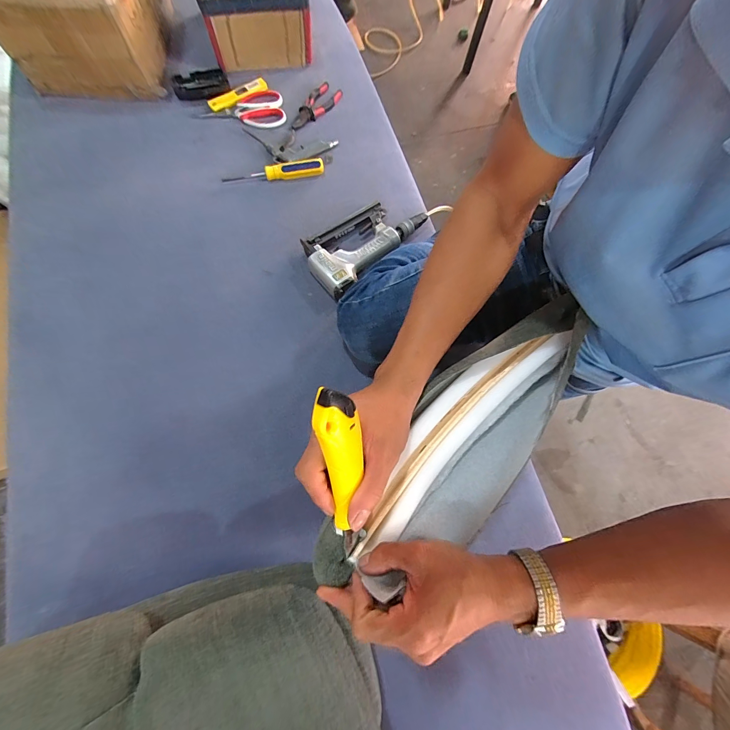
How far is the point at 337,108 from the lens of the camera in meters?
0.713

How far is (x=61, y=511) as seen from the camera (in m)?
0.447

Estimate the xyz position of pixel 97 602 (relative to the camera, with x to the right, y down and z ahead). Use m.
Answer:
(-0.344, 0.305, 0.414)

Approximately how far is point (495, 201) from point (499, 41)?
2.456m

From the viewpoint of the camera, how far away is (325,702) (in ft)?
0.999

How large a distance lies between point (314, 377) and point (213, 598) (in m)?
0.315

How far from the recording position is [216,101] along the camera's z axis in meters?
0.682

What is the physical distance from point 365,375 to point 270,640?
0.350 meters

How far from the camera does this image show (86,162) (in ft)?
2.044

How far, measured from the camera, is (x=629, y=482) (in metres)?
1.265

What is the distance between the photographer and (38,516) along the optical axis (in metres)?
0.443

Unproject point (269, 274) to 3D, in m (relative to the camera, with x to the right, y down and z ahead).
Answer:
(-0.176, -0.165, 0.591)

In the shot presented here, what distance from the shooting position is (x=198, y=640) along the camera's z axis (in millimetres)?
315

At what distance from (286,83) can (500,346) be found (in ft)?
2.593

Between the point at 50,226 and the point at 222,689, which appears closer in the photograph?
the point at 222,689

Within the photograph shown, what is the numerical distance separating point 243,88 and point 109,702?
3.294 ft

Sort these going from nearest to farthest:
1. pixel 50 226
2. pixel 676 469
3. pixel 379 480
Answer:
pixel 379 480 < pixel 50 226 < pixel 676 469

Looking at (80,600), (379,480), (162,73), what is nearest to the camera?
(379,480)

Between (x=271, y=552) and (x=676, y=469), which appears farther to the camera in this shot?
(x=676, y=469)

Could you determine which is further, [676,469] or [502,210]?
[676,469]

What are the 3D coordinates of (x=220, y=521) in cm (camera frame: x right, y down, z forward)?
(-20.4, 22.0, 45.4)

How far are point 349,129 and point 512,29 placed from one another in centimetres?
215.3

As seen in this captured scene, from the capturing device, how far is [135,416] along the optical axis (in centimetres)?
48.4
